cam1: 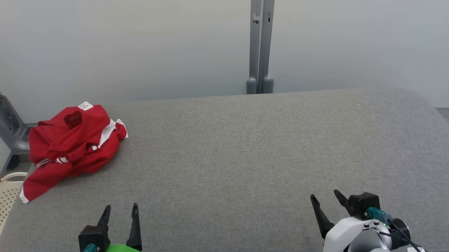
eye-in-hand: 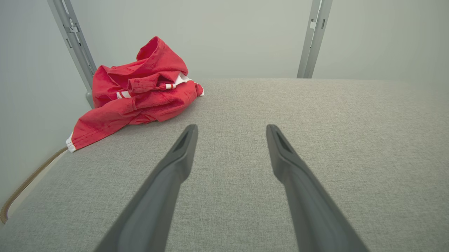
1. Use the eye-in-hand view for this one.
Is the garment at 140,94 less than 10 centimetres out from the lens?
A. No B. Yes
A.
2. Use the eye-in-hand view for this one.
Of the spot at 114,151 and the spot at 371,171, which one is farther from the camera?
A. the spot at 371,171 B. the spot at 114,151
B.
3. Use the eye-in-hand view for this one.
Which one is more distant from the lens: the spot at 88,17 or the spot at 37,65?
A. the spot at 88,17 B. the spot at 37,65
A.
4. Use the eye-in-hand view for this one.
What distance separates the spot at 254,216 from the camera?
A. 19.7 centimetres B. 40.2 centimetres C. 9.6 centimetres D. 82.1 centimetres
A.
